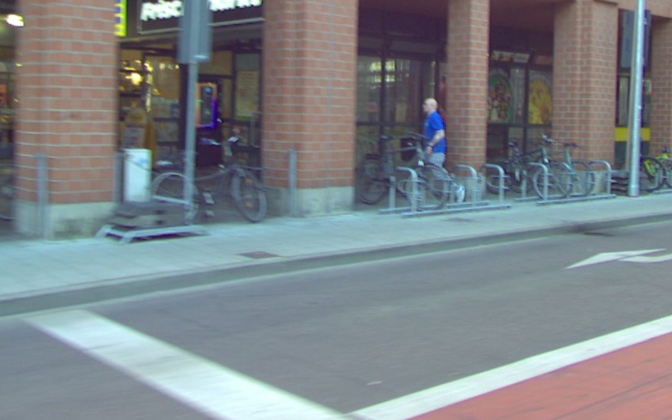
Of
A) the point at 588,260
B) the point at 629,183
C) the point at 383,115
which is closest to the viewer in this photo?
the point at 588,260

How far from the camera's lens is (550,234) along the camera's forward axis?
37.8ft

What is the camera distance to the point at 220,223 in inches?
410

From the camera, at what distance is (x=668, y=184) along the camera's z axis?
60.2 feet

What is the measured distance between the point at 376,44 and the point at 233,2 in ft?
20.5

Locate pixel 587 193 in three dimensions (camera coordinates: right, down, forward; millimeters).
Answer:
(4447, -322, 15177)

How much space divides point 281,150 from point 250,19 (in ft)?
6.65

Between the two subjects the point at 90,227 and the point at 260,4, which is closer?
the point at 90,227

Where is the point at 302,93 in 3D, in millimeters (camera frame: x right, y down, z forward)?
(-476, -1539, 11224)

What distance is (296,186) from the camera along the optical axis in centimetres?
1136

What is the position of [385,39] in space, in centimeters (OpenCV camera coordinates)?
(109, -364, 1810)

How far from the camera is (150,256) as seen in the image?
26.4 ft

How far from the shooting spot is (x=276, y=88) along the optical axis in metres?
11.5

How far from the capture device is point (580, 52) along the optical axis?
16.4 m

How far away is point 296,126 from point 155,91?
687 cm

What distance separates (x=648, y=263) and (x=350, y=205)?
4137 millimetres

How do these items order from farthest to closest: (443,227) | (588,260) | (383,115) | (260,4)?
(383,115) → (260,4) → (443,227) → (588,260)

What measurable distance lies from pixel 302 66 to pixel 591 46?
753cm

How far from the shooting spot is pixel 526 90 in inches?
870

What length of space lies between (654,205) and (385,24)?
22.2 feet

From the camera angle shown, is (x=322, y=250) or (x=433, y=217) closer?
(x=322, y=250)

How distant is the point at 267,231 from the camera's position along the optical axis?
988cm

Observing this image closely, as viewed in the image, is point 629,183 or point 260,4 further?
point 629,183
